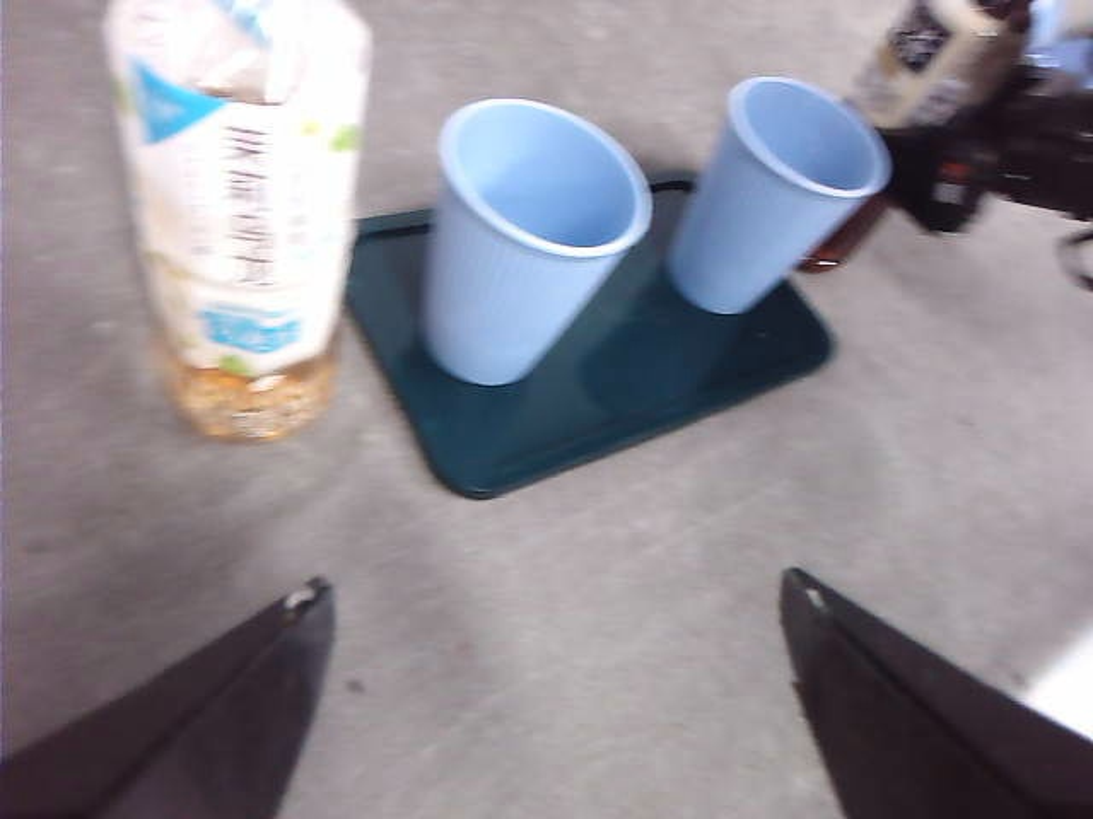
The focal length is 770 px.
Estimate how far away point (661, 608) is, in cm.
34.2
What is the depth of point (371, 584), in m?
0.31
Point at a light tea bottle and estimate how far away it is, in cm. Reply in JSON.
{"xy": [239, 207], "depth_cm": 21.3}
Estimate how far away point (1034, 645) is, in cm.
39.7
